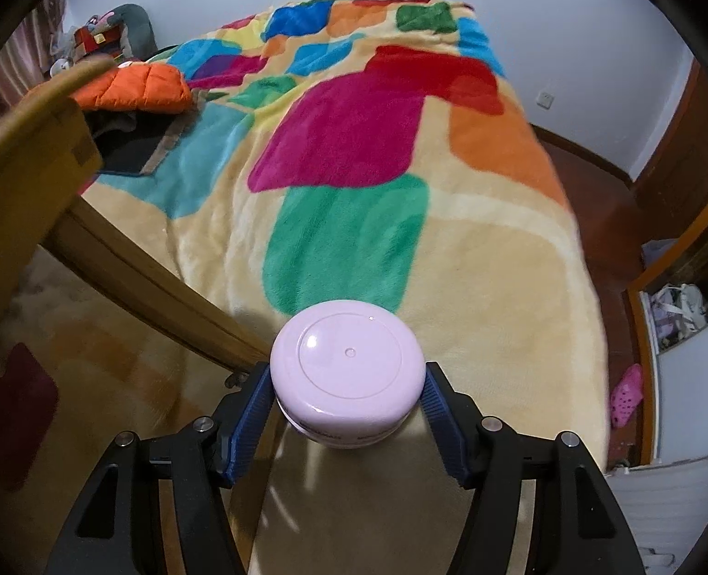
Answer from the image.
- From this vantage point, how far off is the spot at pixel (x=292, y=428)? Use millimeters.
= 131
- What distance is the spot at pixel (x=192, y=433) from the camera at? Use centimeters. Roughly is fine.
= 6
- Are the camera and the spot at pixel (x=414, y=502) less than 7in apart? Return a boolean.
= True
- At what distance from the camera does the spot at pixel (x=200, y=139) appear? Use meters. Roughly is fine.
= 0.24
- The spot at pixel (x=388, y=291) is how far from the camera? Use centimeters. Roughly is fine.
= 15
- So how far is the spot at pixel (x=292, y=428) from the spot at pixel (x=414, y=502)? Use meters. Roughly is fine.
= 0.07
